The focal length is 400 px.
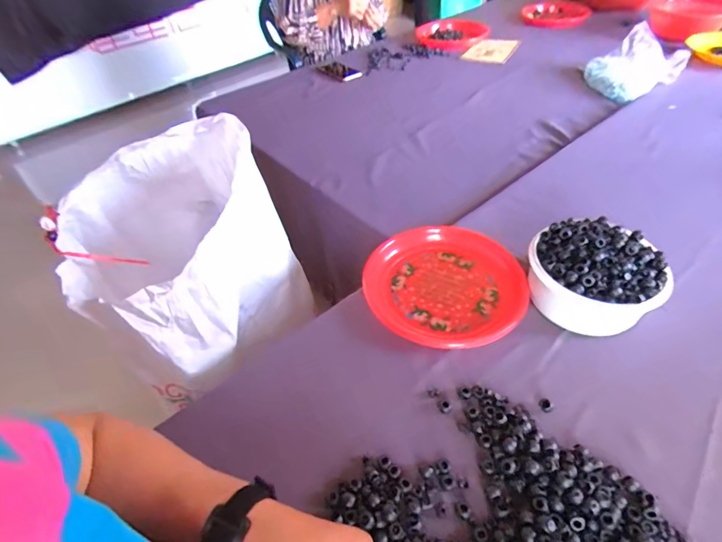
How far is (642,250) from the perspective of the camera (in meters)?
0.512

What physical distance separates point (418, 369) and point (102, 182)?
52.6 centimetres

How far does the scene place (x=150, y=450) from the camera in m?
0.358

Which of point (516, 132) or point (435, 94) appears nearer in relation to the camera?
point (516, 132)

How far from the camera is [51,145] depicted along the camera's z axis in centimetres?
226.6

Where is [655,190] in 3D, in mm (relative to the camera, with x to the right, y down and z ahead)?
(548, -149, 740)

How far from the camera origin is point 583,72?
1155mm

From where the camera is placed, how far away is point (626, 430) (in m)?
0.440

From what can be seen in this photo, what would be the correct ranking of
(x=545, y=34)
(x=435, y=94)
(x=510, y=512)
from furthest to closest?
(x=545, y=34) > (x=435, y=94) > (x=510, y=512)

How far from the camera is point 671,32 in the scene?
4.310ft

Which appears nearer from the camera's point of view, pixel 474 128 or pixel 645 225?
pixel 645 225

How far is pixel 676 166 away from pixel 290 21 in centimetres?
127.7

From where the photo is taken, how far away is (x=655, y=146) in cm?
84.3

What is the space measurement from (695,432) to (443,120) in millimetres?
815

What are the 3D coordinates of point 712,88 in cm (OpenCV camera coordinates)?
(89.9, -46.7, 101.8)

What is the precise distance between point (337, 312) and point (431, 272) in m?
0.163

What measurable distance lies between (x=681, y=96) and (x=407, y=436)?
1122mm

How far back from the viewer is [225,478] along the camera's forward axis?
1.144 ft

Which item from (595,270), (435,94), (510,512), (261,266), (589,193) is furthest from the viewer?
(435,94)

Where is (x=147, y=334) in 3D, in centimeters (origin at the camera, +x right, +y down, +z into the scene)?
(-26.5, 7.9, 49.4)

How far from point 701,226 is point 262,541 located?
79.7 centimetres

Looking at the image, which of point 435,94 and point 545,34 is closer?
point 435,94

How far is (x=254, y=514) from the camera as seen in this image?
309 millimetres
